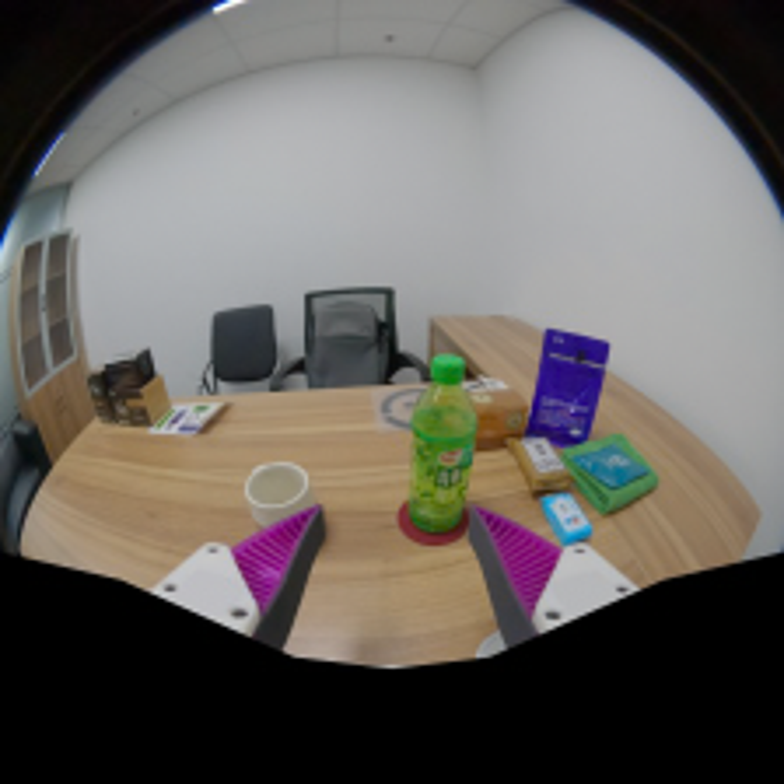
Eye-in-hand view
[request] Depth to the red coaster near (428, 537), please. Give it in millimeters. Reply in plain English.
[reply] The red coaster near (428, 537) appears at a camera distance of 325 millimeters.
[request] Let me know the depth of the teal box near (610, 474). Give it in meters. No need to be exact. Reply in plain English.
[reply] The teal box near (610, 474) has a depth from the camera of 0.34 meters.
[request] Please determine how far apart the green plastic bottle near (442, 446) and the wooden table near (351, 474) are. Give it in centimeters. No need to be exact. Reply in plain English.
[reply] The wooden table near (351, 474) lies at a distance from the green plastic bottle near (442, 446) of about 20 centimeters.
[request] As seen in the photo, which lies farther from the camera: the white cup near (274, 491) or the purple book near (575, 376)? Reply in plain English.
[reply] From the camera's viewpoint, the farther of the white cup near (274, 491) and the purple book near (575, 376) is the purple book.
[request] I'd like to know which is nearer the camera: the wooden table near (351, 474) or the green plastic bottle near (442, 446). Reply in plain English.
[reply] Checking the wooden table near (351, 474) against the green plastic bottle near (442, 446), the one with less depth is the green plastic bottle.
